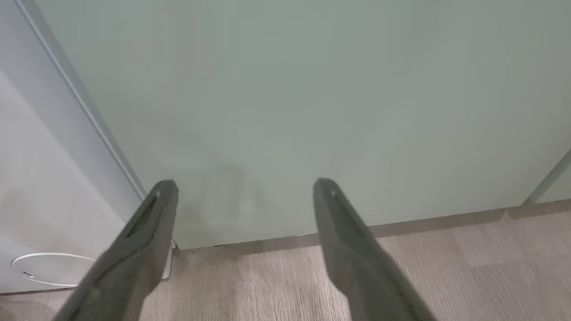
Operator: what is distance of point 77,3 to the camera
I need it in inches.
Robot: 7.0
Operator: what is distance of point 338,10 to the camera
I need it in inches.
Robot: 8.4
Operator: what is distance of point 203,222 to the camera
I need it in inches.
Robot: 14.6
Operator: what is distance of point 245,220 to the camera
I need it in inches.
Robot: 15.0
